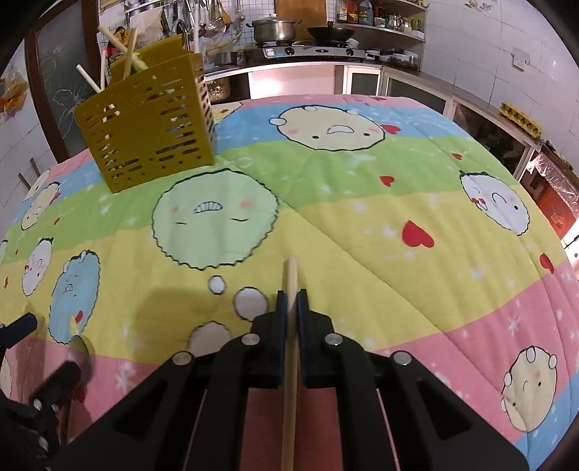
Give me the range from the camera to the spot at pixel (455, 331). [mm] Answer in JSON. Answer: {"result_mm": 102}
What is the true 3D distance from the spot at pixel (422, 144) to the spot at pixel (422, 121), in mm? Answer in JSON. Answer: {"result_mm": 95}
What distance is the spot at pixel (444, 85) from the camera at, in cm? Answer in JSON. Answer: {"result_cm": 89.9}
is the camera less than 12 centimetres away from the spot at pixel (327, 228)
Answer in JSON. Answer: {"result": false}
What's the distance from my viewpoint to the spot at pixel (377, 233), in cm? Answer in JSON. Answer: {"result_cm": 15.1}
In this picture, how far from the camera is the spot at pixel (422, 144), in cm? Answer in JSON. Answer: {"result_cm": 23.1}
